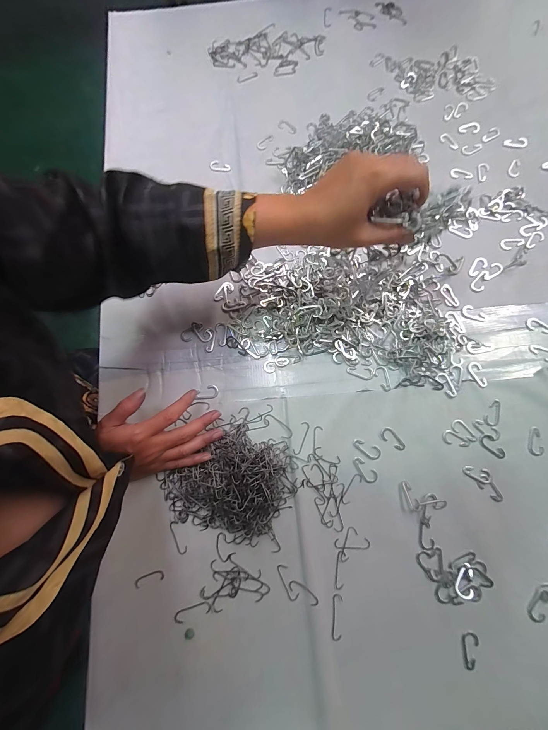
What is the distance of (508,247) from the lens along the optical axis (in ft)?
1.419

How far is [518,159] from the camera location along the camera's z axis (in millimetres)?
472

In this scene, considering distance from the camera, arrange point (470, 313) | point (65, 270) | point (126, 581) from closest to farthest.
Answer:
point (65, 270), point (126, 581), point (470, 313)

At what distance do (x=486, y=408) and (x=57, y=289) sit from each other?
50.5cm

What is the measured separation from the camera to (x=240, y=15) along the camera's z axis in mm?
551

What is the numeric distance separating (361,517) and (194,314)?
0.358 metres

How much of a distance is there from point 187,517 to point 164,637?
0.129 meters

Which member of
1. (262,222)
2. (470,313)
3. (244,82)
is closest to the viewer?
(262,222)

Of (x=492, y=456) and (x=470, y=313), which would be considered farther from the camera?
(x=470, y=313)

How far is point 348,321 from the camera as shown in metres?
0.393

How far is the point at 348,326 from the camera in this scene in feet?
1.289

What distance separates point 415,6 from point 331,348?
2.535 ft

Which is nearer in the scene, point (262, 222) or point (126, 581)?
point (262, 222)

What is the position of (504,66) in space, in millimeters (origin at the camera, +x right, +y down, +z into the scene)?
(442, -574, 524)

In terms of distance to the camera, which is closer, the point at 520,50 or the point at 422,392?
the point at 422,392

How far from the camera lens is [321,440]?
0.364m

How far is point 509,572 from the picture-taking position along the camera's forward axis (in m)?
0.329

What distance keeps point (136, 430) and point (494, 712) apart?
513 mm

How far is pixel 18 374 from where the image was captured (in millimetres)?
186

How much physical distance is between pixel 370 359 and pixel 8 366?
14.80 inches

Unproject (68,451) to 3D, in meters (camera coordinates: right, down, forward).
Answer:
(-0.142, 0.060, 0.189)

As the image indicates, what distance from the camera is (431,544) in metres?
0.336

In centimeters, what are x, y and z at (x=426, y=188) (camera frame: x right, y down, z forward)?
(13.2, -15.4, 23.7)
